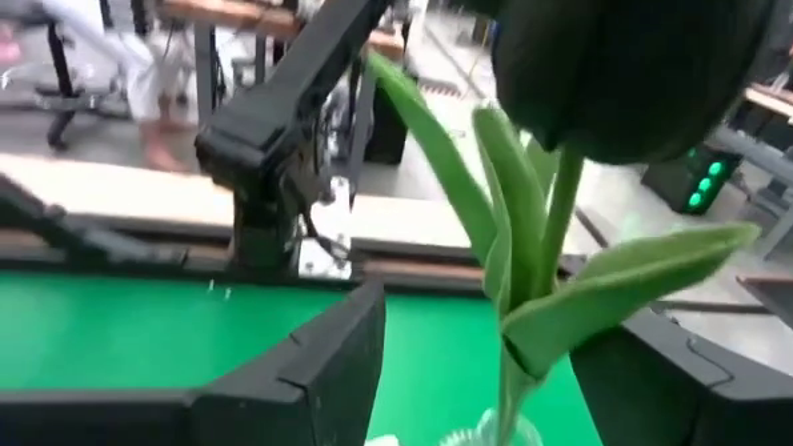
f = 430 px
Estimate the camera's range to the near-black tulip near (627, 72). Give it in centimetres. Don't use digits.
Six centimetres.

Report the horizontal and vertical correction that brings the gripper in line with the near-black tulip near (627, 72). Give it in centimetres. Don't use digits.
Right: two centimetres, up: six centimetres.

